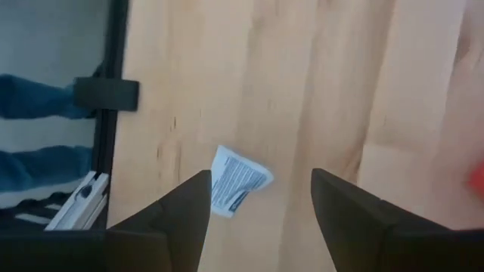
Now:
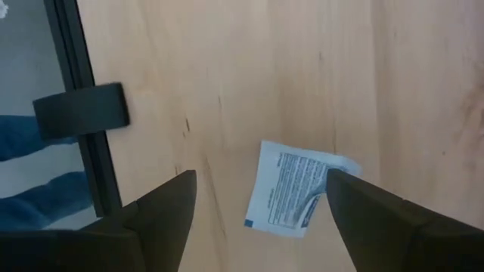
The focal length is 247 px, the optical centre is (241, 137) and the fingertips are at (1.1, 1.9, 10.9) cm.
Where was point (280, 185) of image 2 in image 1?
[222, 178]
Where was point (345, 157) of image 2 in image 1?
[268, 170]
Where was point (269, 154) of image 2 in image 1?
[221, 155]
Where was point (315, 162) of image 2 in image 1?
[248, 168]
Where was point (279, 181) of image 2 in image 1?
[223, 175]
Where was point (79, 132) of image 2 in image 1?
[99, 107]
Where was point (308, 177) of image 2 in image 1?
[241, 177]
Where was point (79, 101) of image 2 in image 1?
[107, 87]
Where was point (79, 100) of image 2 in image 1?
[107, 86]
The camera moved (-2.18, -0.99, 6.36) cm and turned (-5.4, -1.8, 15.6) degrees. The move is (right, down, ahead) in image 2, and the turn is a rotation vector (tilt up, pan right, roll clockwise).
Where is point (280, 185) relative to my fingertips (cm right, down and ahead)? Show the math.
Same point in image 1: (222, 178)
Lens distortion: small
With the camera's turn undone = (222, 178) rotated by (5.4, 1.8, -15.6) degrees = (238, 157)
Parallax in x = 238 − 280 = -42 px
Pixels from centre = 238 − 241 = -3 px
Depth = (focal length × move right − pixels from centre × move ahead) ÷ parallax = (247 × (-2.18) − (-3) × 6.36) ÷ (-42) = (-538.46 − (-19.08)) ÷ (-42) = -519.38 ÷ (-42) = 12.4 cm
Right of the camera = (x − centre x) × depth ÷ focal length = (280 − 241) × 12.4 ÷ 247 = 2.0 cm
Down from the camera = (y − centre y) × depth ÷ focal length = (185 − 137) × 12.4 ÷ 247 = 2.4 cm
Offset = (right, down, depth) − fingertips = (2.0, 2.4, 12.4) − (1.1, 1.9, 10.9) = (0.9, 0.5, 1.5) cm
Between the fingers? maybe
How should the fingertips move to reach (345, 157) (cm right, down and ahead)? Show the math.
Same point in image 1: (268, 170)
Lens distortion: small
With the camera's turn undone = (268, 170) rotated by (5.4, 1.8, -15.6) degrees = (280, 137)
Parallax in x = 280 − 345 = -65 px
Pixels from centre = 280 − 241 = 39 px
Depth = (focal length × move right − pixels from centre × move ahead) ÷ parallax = (247 × (-2.18) − 39 × 6.36) ÷ (-65) = (-538.46 − 248.04) ÷ (-65) = -786.5 ÷ (-65) = 12.1 cm
Right of the camera = (x − centre x) × depth ÷ focal length = (345 − 241) × 12.1 ÷ 247 = 5.1 cm
Down from the camera = (y − centre y) × depth ÷ focal length = (157 − 137) × 12.1 ÷ 247 = 1.0 cm
Offset = (right, down, depth) − fingertips = (5.1, 1.0, 12.1) − (1.1, 1.9, 10.9) = (4.0, -0.9, 1.2) cm
Between the fingers? maybe
